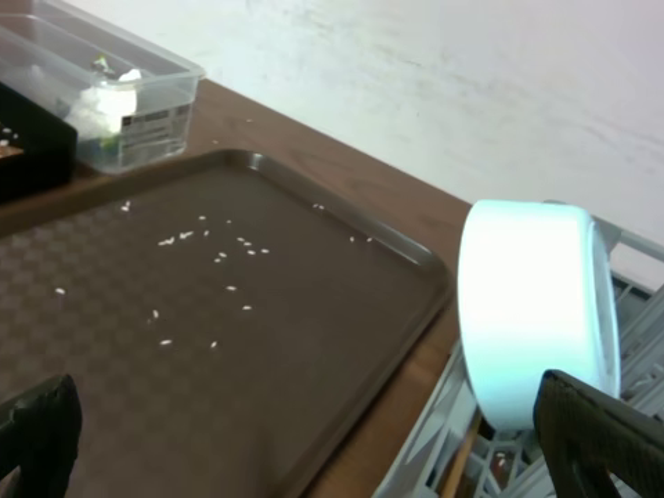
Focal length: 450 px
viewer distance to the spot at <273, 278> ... 37.5 centimeters
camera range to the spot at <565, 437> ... 8.5 centimeters
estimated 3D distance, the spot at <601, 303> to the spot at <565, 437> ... 14.0 centimeters
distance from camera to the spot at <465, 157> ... 60.3 centimeters
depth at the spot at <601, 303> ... 20.2 centimeters
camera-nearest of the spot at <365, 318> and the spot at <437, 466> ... the spot at <437, 466>
